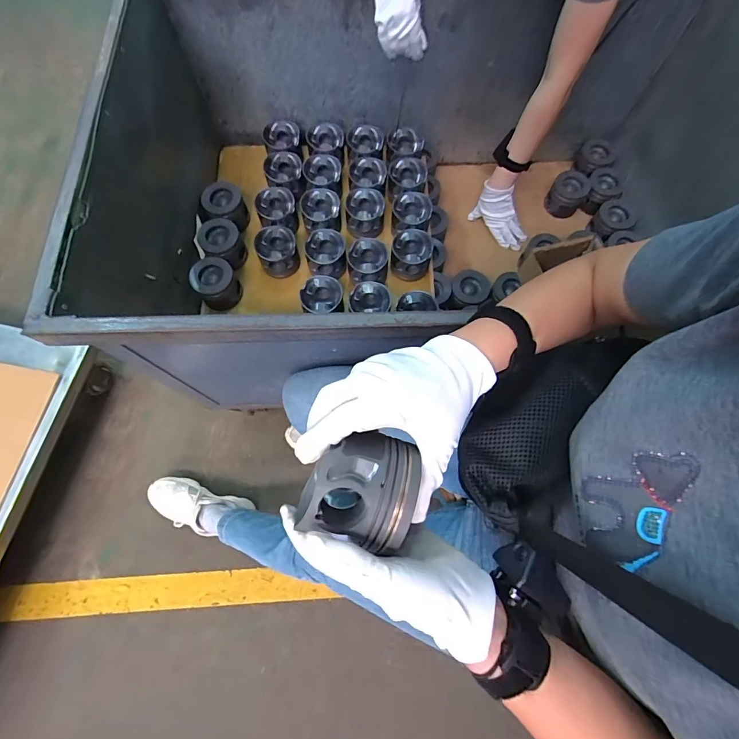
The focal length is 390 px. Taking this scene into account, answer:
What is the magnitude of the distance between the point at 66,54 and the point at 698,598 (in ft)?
7.296

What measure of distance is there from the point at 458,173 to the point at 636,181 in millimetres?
441

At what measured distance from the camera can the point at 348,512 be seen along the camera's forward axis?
0.972 ft

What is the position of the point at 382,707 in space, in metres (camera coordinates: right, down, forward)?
(0.033, 0.876, 1.004)

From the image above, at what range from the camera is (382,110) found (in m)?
0.929

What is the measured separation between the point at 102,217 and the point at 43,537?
30.89 inches

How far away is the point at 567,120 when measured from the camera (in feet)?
3.233

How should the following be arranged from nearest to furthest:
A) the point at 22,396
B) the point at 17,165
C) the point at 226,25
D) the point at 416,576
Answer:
1. the point at 416,576
2. the point at 226,25
3. the point at 22,396
4. the point at 17,165

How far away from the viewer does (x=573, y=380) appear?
0.352m

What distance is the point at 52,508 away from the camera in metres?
0.967

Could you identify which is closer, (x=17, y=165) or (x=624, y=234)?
(x=624, y=234)

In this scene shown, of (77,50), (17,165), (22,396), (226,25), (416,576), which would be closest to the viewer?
(416,576)

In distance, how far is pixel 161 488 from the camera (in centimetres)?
93.7

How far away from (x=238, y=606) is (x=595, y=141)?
1487 millimetres

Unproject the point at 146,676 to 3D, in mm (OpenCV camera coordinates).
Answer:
(-525, 725, 913)

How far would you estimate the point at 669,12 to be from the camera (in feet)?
2.518

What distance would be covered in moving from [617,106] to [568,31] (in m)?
0.421

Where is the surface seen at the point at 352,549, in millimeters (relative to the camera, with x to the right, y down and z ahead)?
(-11, 120, 258)

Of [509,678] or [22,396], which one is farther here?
[22,396]

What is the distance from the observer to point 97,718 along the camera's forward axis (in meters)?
0.876

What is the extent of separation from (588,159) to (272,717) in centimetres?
165.2

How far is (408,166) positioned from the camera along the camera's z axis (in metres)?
0.904
